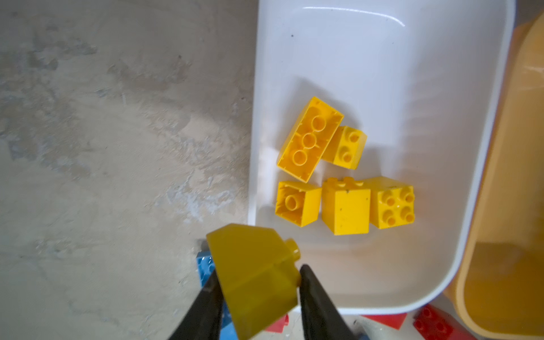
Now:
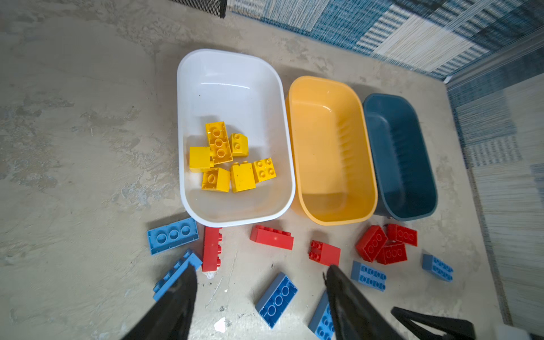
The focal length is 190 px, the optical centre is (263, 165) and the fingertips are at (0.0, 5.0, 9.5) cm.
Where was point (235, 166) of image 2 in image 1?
[341, 193]
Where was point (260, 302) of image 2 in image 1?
out of view
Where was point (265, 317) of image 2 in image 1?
out of view
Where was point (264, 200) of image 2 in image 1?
[372, 252]
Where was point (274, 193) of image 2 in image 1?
[399, 250]
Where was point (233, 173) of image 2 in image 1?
[333, 203]
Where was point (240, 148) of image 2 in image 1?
[351, 159]
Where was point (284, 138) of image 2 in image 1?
[470, 155]
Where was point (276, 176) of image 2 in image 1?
[412, 222]
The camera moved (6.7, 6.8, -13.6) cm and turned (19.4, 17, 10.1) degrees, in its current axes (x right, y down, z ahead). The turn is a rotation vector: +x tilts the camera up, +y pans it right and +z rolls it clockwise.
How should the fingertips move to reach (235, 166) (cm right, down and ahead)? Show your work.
Same point in image 1: (341, 193)
Lens distortion: small
Corrected for the turn = (341, 193) rotated by (-19.4, -17, -10.1) degrees = (294, 250)
Parallax in y = 250 − 166 = 84 px
Pixels from centre = 250 − 165 = 85 px
Depth = (focal length × move down − pixels from centre × move ahead) ÷ parallax = (190 × 6.8 − 85 × (-13.6)) ÷ 84 = (1292 − (-1156)) ÷ 84 = 2448 ÷ 84 = 29.1 cm
Right of the camera = (x − centre x) × depth ÷ focal length = (235 − 263) × 29.1 ÷ 190 = -4.3 cm
Down from the camera = (y − centre y) × depth ÷ focal length = (166 − 165) × 29.1 ÷ 190 = 0.2 cm
From the fingertips = (right, down, depth) − fingertips = (-4.3, 0.2, 29.1) − (0.0, 5.0, 9.5) = (-4.3, -4.8, 19.6) cm
Between the fingers? no
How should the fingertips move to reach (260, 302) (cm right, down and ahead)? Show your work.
Same point in image 1: out of view, so can't triangulate
Depth by eye ≈ 29.0 cm
Right of the camera ≈ -0.5 cm
Down from the camera ≈ 19.6 cm
From the fingertips = (right, down, depth) − fingertips = (-0.5, 19.6, 29.0) − (0.0, 5.0, 9.5) = (-0.5, 14.6, 19.5) cm
Between the fingers? no
